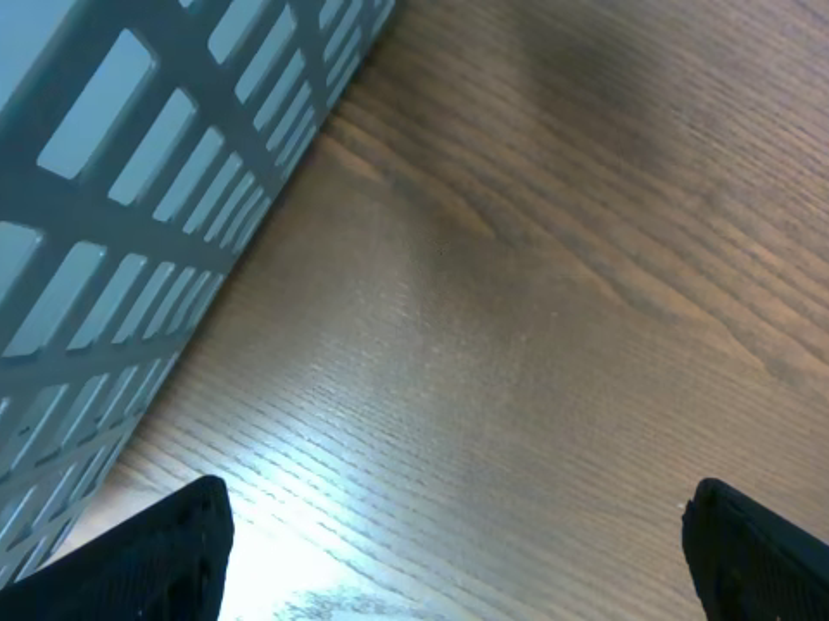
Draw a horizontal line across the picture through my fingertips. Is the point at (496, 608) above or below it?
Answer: below
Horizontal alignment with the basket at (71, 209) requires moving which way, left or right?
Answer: left
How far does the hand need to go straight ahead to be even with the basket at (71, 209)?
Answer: 2.8 centimetres
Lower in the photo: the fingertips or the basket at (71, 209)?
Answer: the fingertips
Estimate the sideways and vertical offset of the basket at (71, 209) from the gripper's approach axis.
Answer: left 6.9 centimetres, then up 4.5 centimetres
